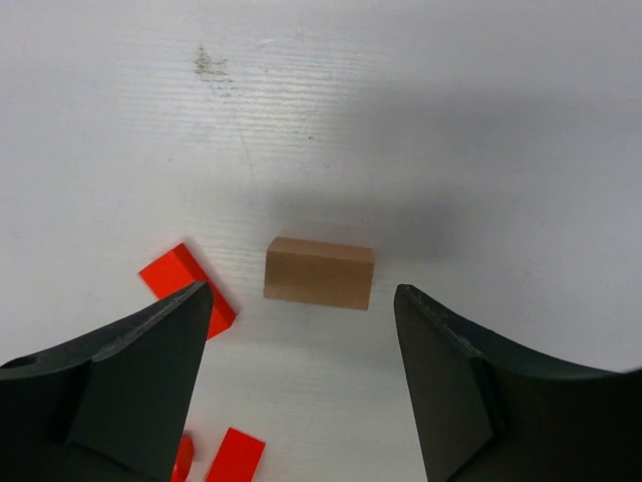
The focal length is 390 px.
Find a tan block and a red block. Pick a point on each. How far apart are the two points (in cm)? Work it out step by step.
Tan block: pixel (306, 271), depth ≈ 17.6 cm
Red block: pixel (175, 270), depth ≈ 19.5 cm
Gap in the image plane ≈ 6.6 cm
Depth gap = 19.5 − 17.6 = 1.9 cm
Total distance = √(gap in the image plane² + depth gap²) = √(6.6² + 1.9²) = 6.9 cm
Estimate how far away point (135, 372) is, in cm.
9.0
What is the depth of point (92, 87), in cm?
18.2
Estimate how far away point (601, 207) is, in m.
0.18
